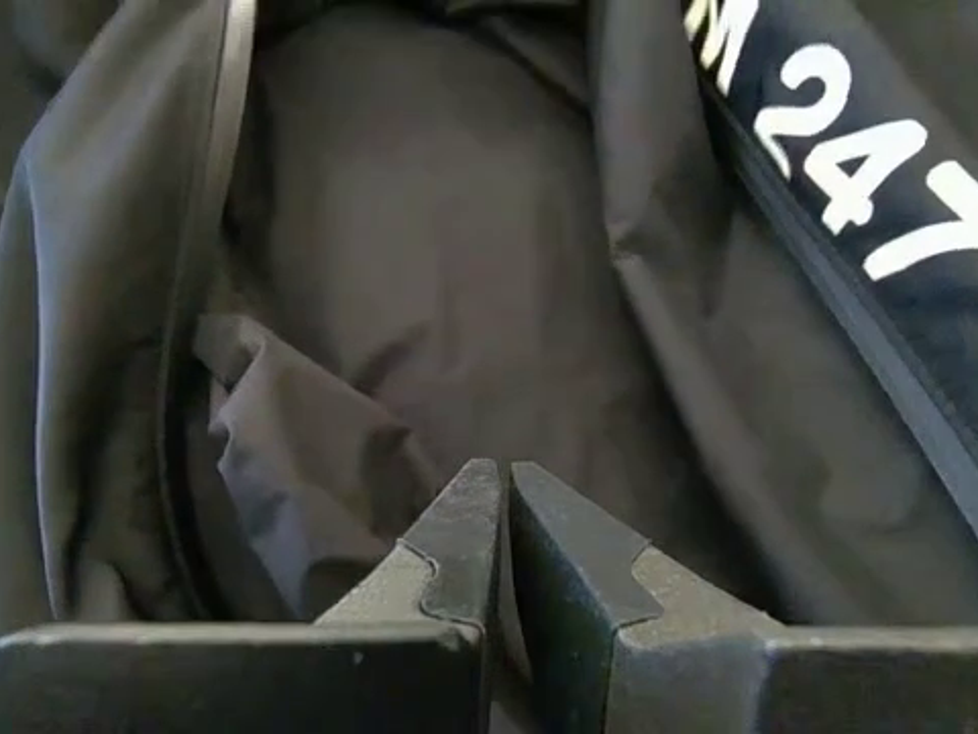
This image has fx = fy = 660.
Would you say the white lettering at (x=854, y=151) is less than 0.1 m from the gripper's fingertips? Answer yes or no.
Answer:
No
